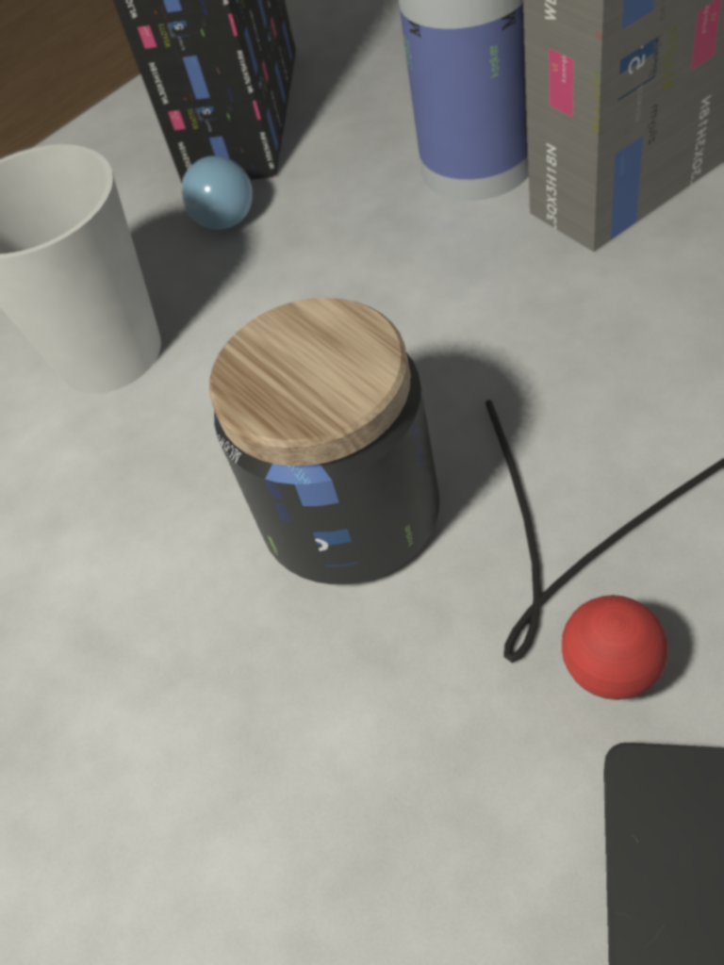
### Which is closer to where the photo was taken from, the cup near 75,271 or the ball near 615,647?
The ball

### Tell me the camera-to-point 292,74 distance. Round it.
69 centimeters

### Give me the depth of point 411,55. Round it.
52 centimeters

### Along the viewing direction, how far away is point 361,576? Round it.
41 centimeters

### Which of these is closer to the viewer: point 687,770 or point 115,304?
Point 687,770

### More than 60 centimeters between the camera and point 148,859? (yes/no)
No

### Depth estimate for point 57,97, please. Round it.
217 centimeters

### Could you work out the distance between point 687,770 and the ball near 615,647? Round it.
5 centimeters

